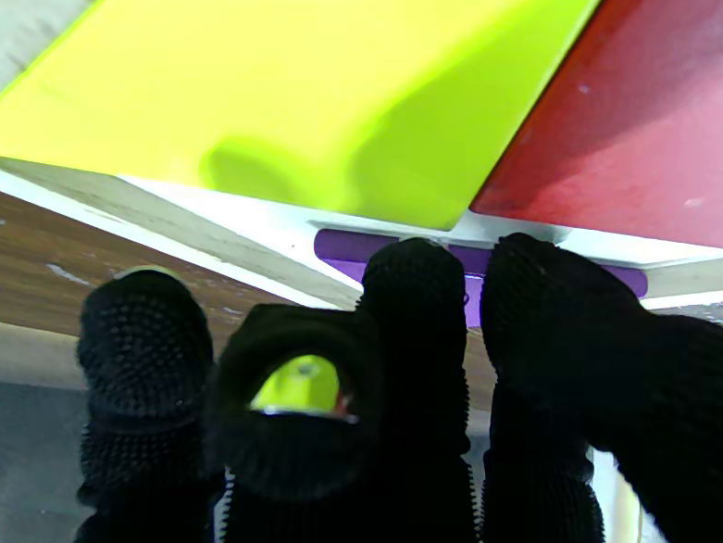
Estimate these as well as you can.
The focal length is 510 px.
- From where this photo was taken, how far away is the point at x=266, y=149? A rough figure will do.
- approximately 0.08 m
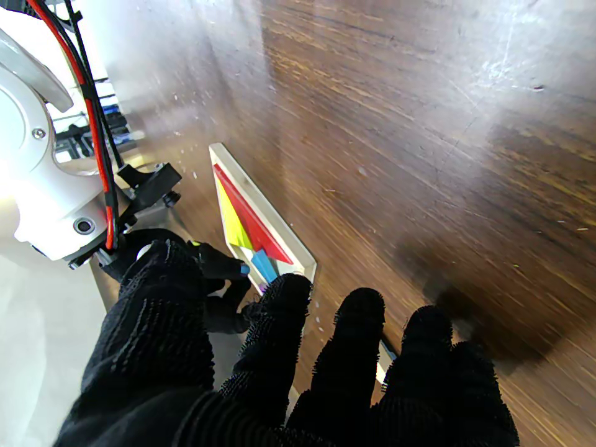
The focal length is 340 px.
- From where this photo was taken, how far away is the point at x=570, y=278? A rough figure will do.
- approximately 0.10 m
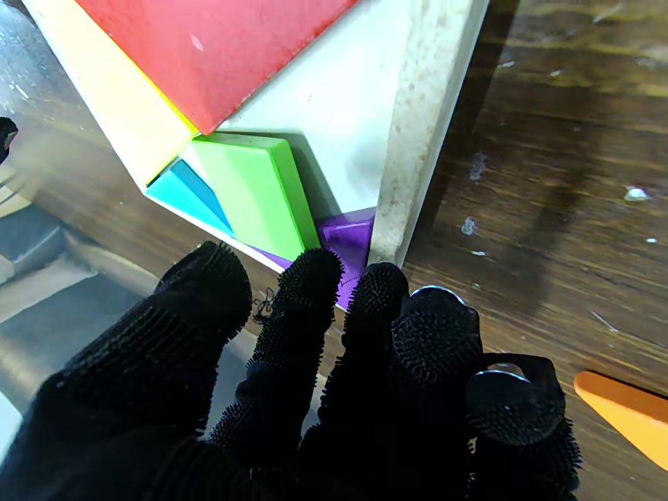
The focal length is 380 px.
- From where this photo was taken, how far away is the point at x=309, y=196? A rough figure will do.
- approximately 0.13 m
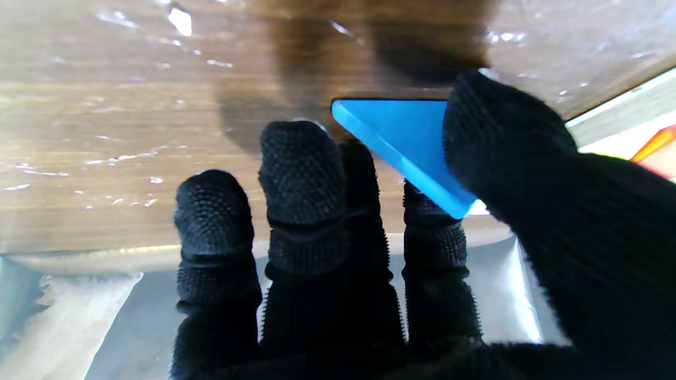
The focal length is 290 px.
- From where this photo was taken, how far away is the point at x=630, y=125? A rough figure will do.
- approximately 0.08 m
